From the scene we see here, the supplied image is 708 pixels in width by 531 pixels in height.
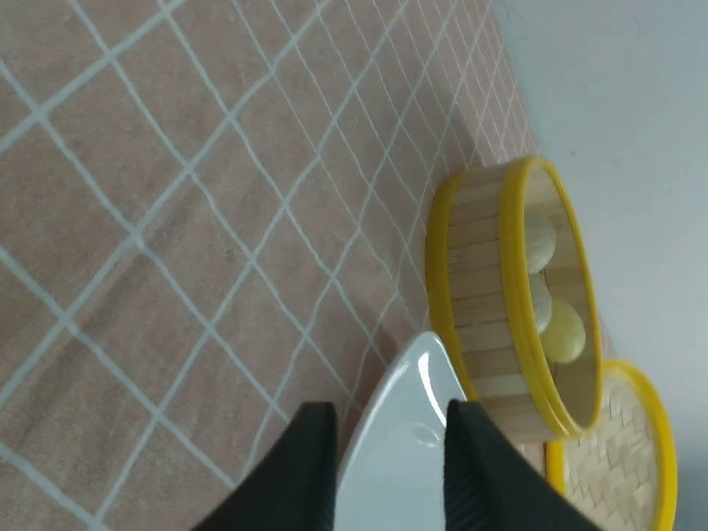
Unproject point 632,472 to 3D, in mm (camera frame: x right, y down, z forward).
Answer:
(290, 216, 690)

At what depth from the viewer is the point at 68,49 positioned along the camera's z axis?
21.2cm

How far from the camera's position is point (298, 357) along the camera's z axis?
0.986 ft

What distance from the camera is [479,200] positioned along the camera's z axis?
456 mm

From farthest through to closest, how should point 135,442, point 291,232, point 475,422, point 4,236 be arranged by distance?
1. point 291,232
2. point 135,442
3. point 4,236
4. point 475,422

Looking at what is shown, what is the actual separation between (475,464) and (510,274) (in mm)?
334

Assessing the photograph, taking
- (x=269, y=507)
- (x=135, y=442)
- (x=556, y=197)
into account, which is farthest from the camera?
(x=556, y=197)

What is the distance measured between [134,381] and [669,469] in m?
0.645

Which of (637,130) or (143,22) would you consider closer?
(143,22)

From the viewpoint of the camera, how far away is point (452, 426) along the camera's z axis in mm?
106

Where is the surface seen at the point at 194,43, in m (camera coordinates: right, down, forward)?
(-0.063, -0.088, 0.267)

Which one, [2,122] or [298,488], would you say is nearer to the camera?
[298,488]

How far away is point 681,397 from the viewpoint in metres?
0.973

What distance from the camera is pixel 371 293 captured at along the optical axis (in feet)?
1.231

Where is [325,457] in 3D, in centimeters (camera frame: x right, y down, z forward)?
(-0.4, 2.8, 9.6)

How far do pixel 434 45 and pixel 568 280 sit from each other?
9.17 inches

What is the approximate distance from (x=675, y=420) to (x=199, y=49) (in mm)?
972

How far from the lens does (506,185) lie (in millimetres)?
457

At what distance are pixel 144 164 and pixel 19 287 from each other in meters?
0.066

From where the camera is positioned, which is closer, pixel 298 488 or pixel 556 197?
pixel 298 488

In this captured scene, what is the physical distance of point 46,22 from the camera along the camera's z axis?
0.206m

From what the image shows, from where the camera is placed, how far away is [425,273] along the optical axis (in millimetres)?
447

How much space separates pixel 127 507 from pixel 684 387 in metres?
0.937
